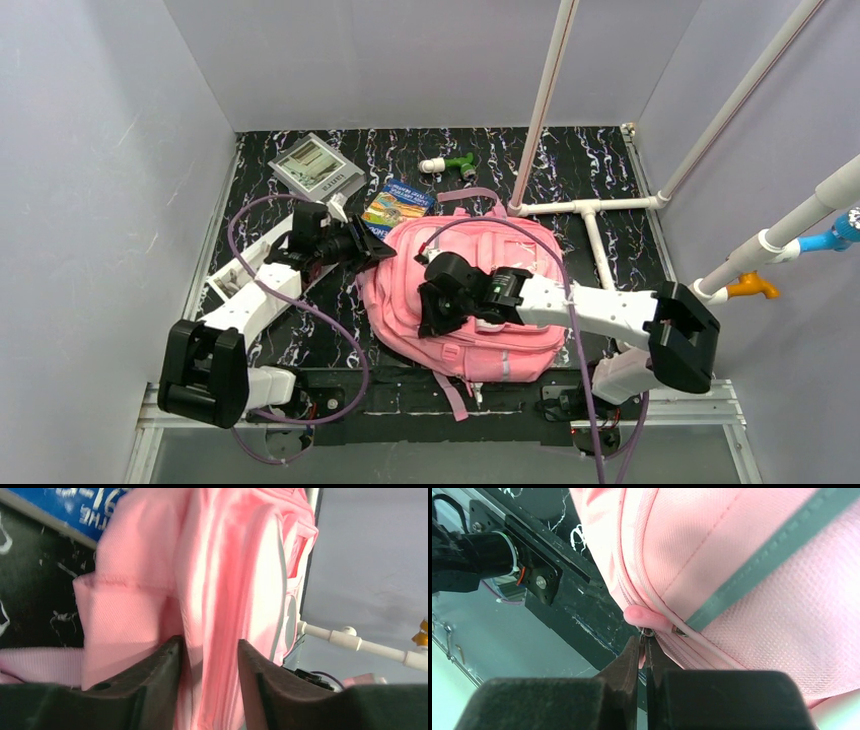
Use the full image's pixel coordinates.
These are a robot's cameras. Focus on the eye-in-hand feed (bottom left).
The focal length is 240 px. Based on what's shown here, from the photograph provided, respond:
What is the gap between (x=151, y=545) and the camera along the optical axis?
0.129 m

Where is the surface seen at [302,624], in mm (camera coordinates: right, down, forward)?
(227, 39, 614)

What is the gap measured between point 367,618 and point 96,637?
769 millimetres

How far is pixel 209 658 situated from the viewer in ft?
0.472

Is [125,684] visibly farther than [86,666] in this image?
No

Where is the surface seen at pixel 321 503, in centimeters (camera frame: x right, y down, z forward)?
(30.9, -30.2, 69.6)

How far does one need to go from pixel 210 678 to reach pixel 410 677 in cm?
78.1

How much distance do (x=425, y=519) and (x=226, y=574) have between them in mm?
682

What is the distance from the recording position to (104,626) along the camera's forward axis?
121 mm

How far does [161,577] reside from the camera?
0.430 ft

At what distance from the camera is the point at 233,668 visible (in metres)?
0.145

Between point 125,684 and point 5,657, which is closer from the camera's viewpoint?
point 125,684

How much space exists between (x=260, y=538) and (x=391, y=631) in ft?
2.347

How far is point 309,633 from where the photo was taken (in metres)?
0.606

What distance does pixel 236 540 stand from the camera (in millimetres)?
145

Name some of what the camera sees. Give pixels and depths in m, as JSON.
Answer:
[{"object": "bag", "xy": [226, 561], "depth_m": 0.144}]

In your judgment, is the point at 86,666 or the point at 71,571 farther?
the point at 71,571

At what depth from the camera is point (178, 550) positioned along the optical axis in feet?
0.411
